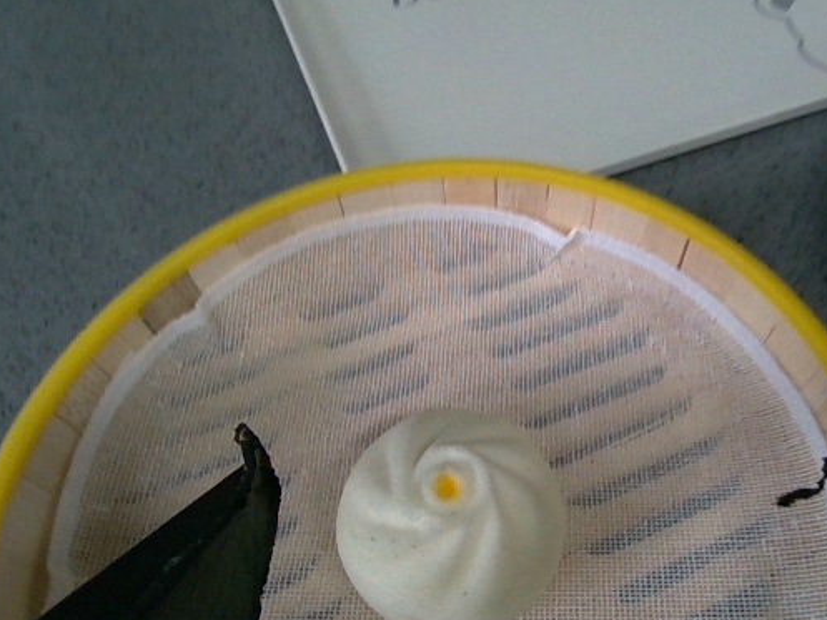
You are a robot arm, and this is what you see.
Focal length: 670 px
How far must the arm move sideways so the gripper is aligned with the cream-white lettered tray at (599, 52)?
Right 5.1 centimetres

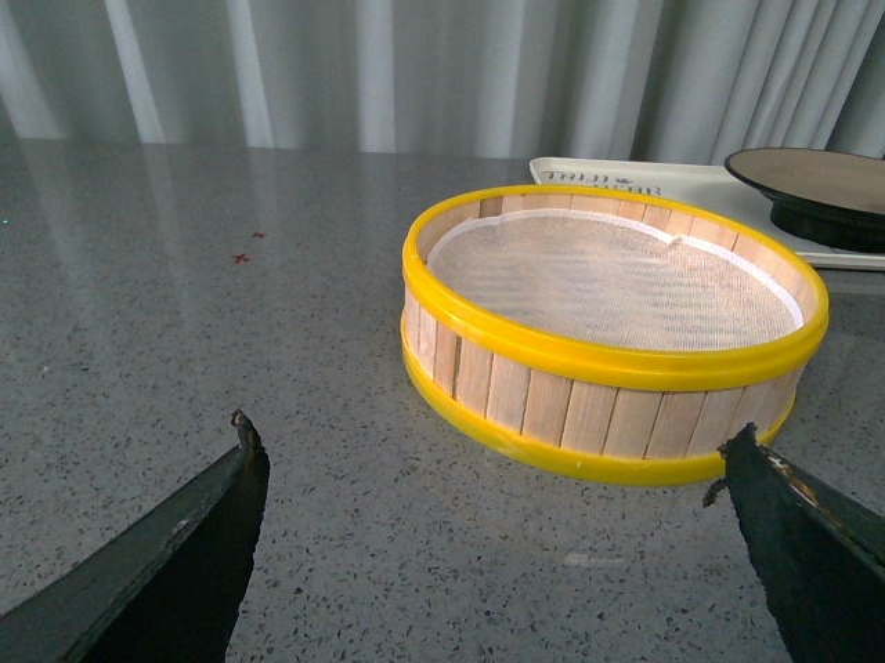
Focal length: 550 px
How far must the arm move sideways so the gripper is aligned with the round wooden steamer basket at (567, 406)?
Right 4.2 centimetres

